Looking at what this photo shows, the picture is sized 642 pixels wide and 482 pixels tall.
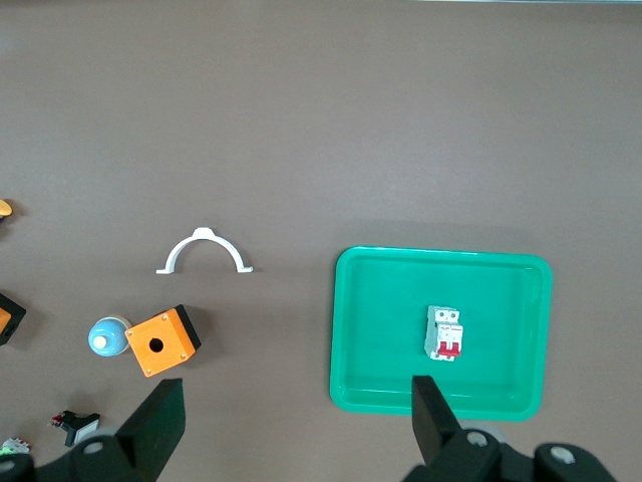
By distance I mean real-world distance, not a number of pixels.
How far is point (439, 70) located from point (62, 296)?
70.9 cm

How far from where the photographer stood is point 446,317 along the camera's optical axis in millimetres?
578

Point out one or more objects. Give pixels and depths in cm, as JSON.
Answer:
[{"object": "green tray", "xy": [382, 332], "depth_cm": 62.8}]

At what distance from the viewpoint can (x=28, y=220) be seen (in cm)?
62.9

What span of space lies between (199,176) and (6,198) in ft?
1.053

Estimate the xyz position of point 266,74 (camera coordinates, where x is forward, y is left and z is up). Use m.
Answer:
(0.606, 0.089, 0.263)

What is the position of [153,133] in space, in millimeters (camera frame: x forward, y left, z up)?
(616, 270, 175)

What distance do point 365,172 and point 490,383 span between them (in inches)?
15.64

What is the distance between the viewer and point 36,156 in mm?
622

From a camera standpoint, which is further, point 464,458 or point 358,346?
point 358,346

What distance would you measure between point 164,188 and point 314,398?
420mm

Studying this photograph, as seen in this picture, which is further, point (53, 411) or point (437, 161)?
point (53, 411)

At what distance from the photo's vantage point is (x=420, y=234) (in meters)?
0.618

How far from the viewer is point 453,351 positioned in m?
0.558

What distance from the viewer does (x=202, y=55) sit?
60.6 centimetres

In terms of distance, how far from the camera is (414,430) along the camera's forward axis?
144 millimetres

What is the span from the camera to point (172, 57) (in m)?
0.607

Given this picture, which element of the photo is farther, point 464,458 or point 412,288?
point 412,288
